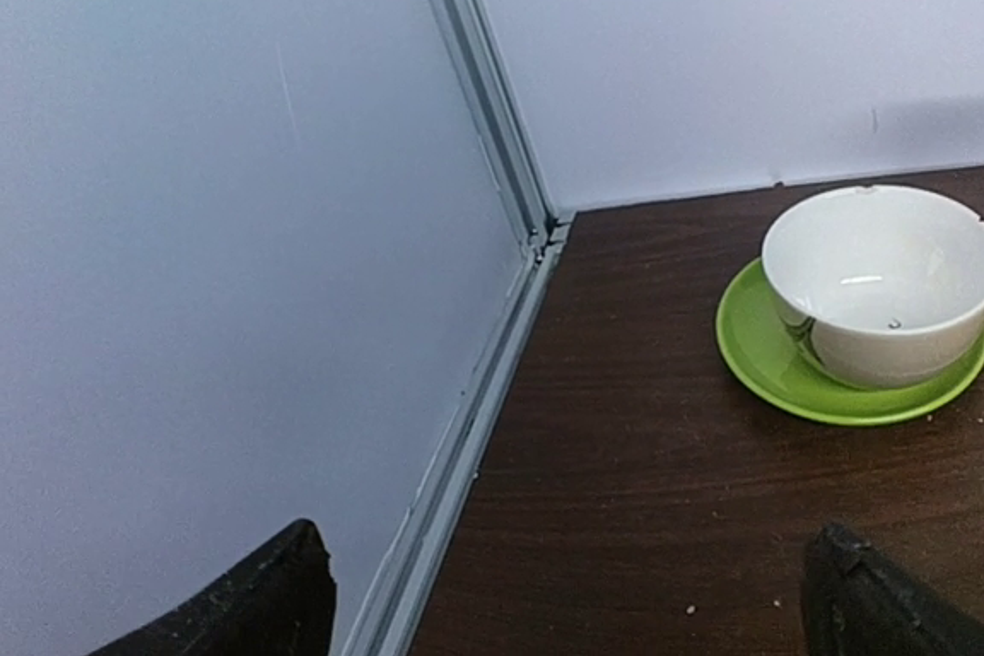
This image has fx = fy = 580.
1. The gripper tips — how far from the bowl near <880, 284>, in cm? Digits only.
25.5
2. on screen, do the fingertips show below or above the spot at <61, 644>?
above
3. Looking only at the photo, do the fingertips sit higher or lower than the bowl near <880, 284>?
lower
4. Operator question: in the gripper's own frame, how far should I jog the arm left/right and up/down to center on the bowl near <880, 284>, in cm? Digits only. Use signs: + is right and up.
[16.9, -3.7]
